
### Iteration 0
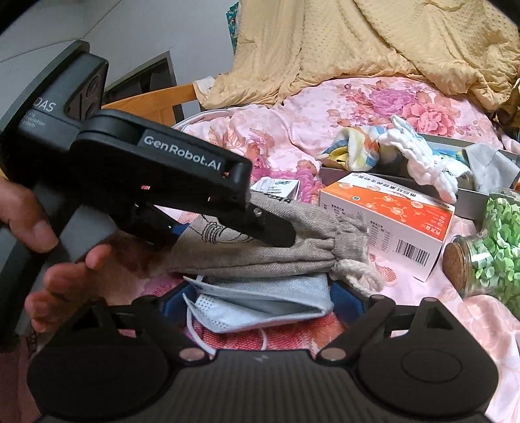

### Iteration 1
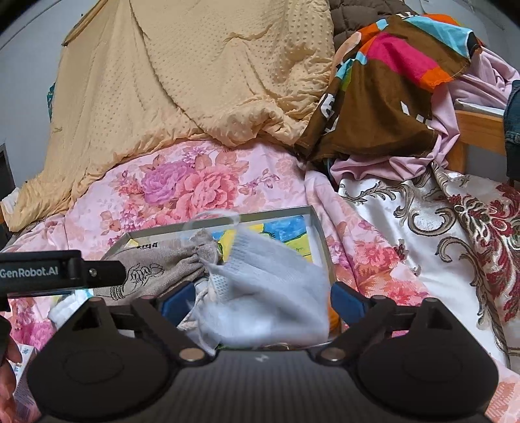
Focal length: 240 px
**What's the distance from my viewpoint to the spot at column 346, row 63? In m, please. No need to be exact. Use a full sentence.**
The estimated depth of the spot at column 346, row 63 from the camera is 0.42m.

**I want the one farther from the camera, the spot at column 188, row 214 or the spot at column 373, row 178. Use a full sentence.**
Looking at the spot at column 188, row 214 and the spot at column 373, row 178, the one further back is the spot at column 188, row 214.

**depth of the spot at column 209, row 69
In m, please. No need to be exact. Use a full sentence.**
The picture puts the spot at column 209, row 69 at a depth of 0.67m.

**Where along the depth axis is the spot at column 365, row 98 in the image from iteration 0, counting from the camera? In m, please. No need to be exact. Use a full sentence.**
From the look of it, the spot at column 365, row 98 in the image from iteration 0 is 0.51m from the camera.

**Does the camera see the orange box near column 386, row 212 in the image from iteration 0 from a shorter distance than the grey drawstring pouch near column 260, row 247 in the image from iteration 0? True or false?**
False

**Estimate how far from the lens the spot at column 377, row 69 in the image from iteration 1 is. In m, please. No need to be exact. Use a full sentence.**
The z-distance from the camera to the spot at column 377, row 69 in the image from iteration 1 is 0.31m.

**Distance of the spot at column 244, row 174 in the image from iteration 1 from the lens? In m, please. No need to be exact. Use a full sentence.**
In camera coordinates, the spot at column 244, row 174 in the image from iteration 1 has a depth of 0.51m.

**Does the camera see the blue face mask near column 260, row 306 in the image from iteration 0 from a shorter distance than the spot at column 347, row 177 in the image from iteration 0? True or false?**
True

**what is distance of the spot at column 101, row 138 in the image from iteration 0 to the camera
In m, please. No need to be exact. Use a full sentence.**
The picture puts the spot at column 101, row 138 in the image from iteration 0 at a depth of 0.07m.

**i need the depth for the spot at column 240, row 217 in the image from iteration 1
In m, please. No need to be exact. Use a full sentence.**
The camera sees the spot at column 240, row 217 in the image from iteration 1 at a depth of 0.38m.

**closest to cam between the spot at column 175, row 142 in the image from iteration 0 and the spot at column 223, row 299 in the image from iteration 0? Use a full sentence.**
For the spot at column 175, row 142 in the image from iteration 0 versus the spot at column 223, row 299 in the image from iteration 0, closer to the camera is the spot at column 175, row 142 in the image from iteration 0.

